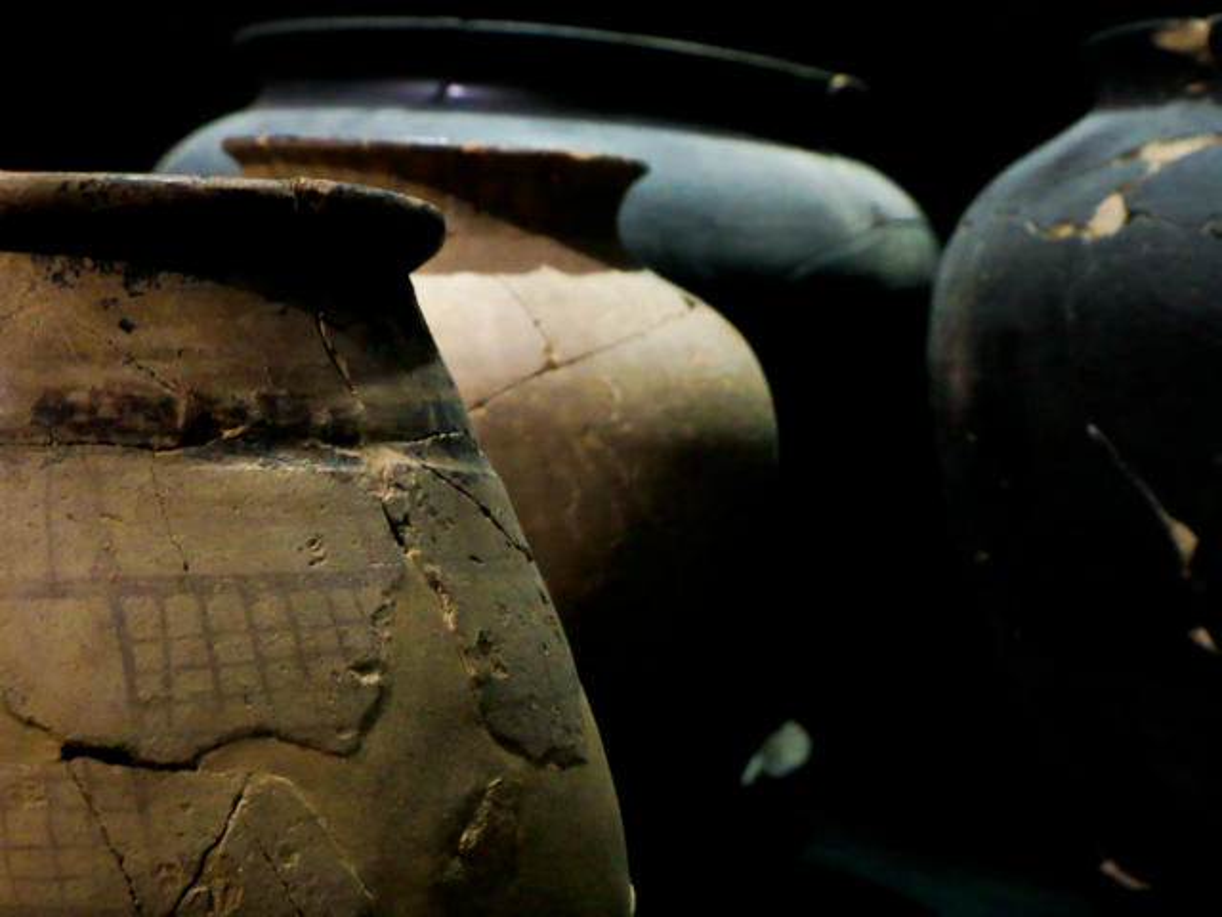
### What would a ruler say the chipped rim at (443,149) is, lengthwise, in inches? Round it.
7 inches.

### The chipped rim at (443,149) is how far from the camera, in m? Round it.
1.07 meters.

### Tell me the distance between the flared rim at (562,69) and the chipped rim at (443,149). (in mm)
246 millimeters.

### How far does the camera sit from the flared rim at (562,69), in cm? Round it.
130 centimeters.

